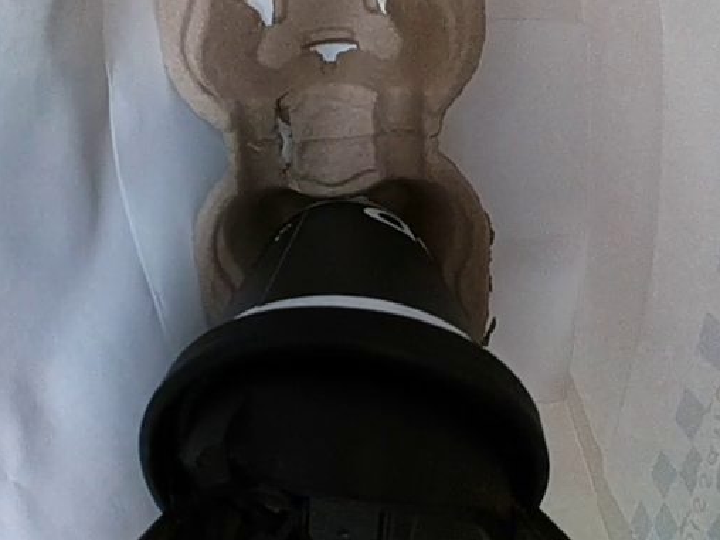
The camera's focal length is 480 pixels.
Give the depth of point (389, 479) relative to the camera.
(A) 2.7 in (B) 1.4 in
(A) 2.7 in

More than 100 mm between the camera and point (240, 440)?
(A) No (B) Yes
(A) No

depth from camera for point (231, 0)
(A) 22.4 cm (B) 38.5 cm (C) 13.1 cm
(C) 13.1 cm

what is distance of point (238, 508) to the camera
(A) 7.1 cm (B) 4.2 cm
(A) 7.1 cm

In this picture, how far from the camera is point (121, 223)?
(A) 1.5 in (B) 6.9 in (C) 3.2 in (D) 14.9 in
(B) 6.9 in

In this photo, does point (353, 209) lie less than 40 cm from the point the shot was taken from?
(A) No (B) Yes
(B) Yes

